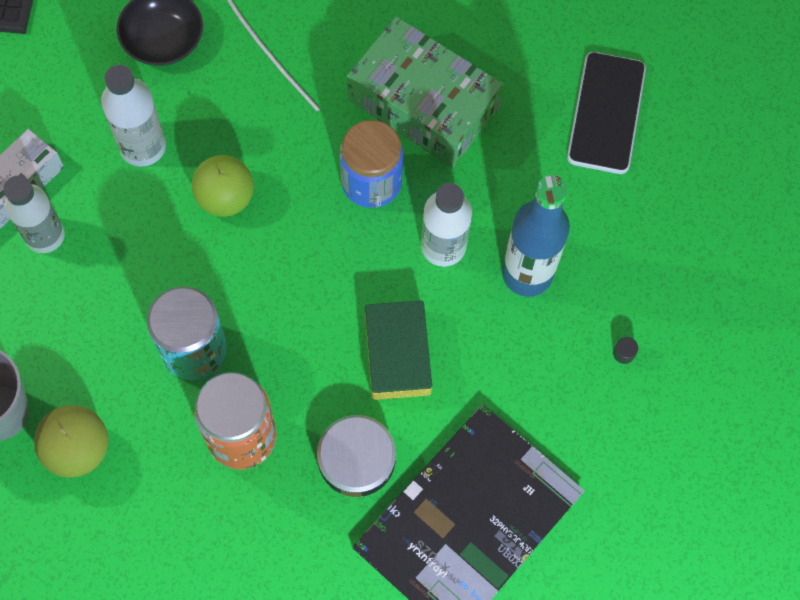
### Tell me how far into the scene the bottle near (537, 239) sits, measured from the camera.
1.43 m

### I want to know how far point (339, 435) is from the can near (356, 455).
0.03 m

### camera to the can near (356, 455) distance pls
1.47 m

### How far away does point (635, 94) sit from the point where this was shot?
1.66 m

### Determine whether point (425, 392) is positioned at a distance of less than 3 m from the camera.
yep

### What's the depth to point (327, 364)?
1.54 m

